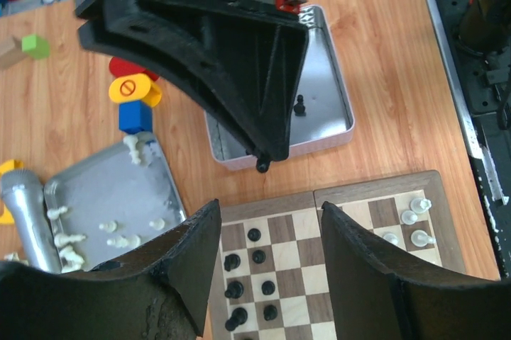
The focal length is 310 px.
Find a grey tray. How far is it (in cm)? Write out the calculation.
Position in the image: (108, 189)
Endpoints: (53, 231), (170, 173)
Span in the image = sqrt((170 - 53)**2 + (231 - 173)**2) = 131 px
Physical span ~ 18.7 cm
Depth = focal length * physical span / span in the image = 310 * 18.7 / 131 = 44.3 cm
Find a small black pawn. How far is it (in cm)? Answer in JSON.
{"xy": [238, 319], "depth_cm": 33.4}
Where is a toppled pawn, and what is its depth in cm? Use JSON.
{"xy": [271, 313], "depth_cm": 33.7}
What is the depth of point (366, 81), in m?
0.402
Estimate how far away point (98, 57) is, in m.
0.475
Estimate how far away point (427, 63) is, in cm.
39.3
